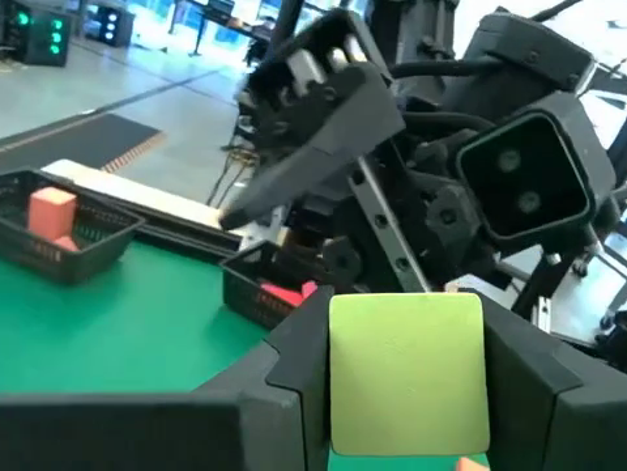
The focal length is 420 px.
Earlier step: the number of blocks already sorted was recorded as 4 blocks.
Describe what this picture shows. A gripper holds a yellow-green block above a green table, with black baskets of reddish objects and another robot arm behind it.
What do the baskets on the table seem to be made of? Black plastic
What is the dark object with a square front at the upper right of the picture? A camera-like unit with two round lenses
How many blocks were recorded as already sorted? 4 blocks
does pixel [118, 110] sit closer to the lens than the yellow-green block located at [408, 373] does No.
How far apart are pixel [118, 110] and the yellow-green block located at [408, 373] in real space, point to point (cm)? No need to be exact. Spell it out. Four hundred six centimetres.
